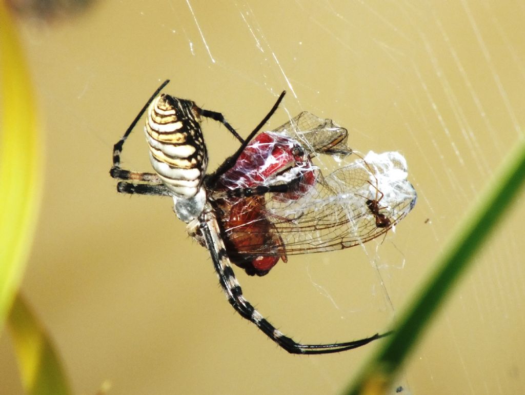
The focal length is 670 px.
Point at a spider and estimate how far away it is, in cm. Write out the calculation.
Position in the image: (257, 196)
Endpoints: (126, 131), (389, 332)
Apparent size = √((389 − 126)² + (332 − 131)²) = 331 px
Physical size ≈ 4.5 cm
Depth = focal length × physical size / apparent size = 670 × 4.5 / 331 = 9.1 cm
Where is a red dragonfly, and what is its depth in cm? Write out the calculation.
Position in the image: (307, 195)
Endpoints: (217, 214), (405, 175)
Apparent size = √((405 − 217)² + (214 − 175)²) = 192 px
Physical size ≈ 2.6 cm
Depth = focal length × physical size / apparent size = 670 × 2.6 / 192 = 9.1 cm
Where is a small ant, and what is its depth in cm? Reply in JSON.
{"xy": [375, 201], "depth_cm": 8.9}
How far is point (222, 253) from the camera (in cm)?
10.0
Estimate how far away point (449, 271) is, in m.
0.042
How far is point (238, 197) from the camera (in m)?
0.094
